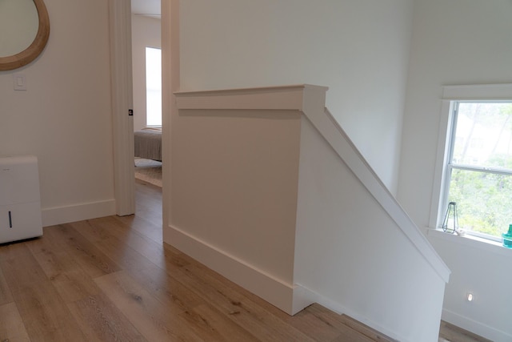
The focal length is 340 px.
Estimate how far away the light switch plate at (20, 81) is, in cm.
235.9
